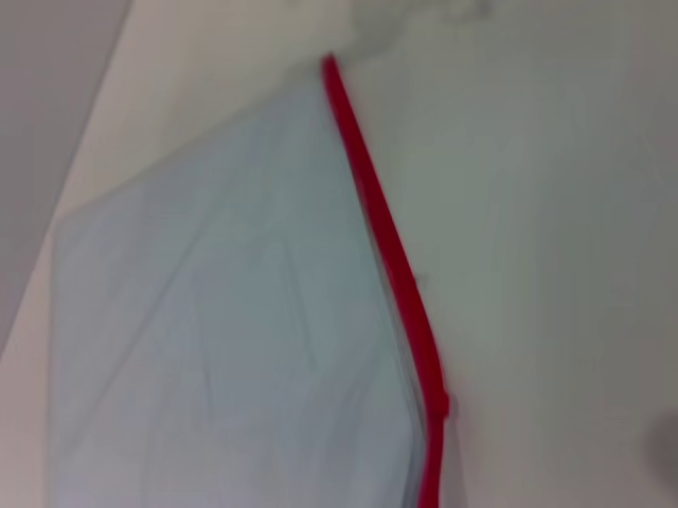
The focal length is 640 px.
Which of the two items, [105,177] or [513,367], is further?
[105,177]

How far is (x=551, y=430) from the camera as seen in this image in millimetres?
262

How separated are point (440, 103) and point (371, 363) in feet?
0.50

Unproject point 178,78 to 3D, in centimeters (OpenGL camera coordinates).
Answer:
(-12.6, 14.7, -53.5)

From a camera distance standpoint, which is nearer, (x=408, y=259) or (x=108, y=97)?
(x=408, y=259)

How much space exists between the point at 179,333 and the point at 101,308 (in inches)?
3.59

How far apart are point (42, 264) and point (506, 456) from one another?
41.9 centimetres

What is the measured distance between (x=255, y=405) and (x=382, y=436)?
83 millimetres

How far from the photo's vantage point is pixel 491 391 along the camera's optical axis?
0.927ft

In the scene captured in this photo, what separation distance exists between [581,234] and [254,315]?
0.611 ft

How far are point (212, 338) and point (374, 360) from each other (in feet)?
0.39

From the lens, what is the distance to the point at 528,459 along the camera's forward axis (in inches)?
10.36

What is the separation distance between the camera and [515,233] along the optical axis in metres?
0.30

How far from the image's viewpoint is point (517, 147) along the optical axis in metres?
0.32

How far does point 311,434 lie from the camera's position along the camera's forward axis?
326mm

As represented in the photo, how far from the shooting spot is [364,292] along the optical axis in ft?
1.11

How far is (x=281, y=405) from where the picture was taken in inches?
13.52

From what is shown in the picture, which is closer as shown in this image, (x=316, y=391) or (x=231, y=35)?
(x=316, y=391)

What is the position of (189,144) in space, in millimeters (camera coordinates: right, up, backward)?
(-107, 85, -487)

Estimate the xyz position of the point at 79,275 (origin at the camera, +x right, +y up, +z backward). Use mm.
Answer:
(-194, -15, -500)

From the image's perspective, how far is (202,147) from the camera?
1.557ft
